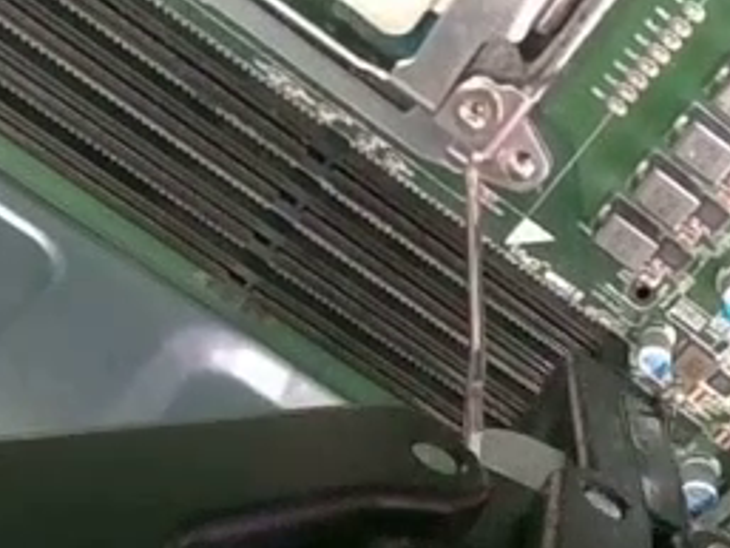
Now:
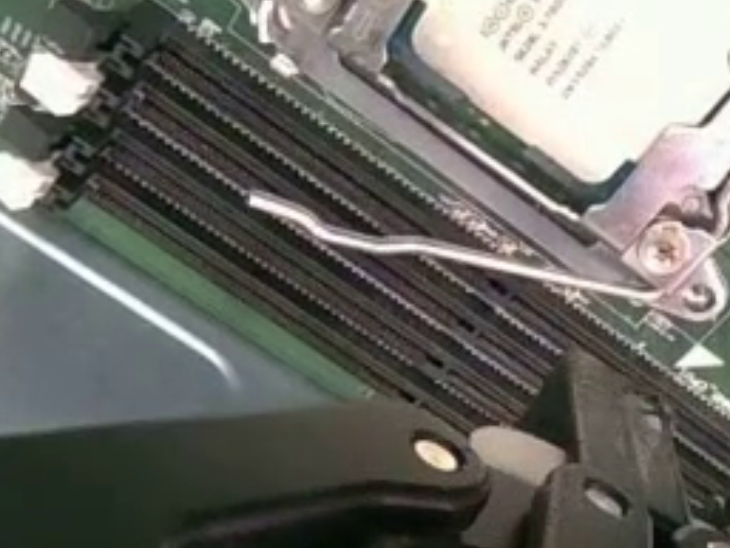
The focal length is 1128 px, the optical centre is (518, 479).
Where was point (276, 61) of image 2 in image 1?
out of view
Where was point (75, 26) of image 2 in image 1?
out of view
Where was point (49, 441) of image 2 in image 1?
on the gripper
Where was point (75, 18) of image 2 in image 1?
out of view
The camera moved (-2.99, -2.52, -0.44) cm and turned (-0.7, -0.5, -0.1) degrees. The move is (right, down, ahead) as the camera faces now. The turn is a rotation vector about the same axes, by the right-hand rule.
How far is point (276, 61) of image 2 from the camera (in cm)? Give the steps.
In image 1: out of view, so can't triangulate
Depth by eye ≈ 18.4 cm
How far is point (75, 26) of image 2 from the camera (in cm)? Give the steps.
In image 1: out of view, so can't triangulate
Depth by eye ≈ 17.0 cm
